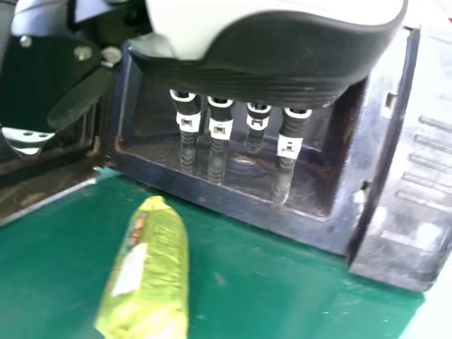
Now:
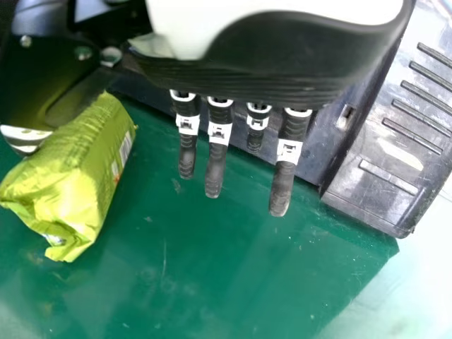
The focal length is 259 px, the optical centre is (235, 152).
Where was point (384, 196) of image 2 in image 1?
[406, 258]
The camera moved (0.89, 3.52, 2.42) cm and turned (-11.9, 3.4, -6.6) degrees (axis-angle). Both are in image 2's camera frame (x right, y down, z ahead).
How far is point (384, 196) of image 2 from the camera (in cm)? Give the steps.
Match in image 1: (406, 258)
Lens distortion: too large to triangulate
Depth by eye ≈ 20.1 cm
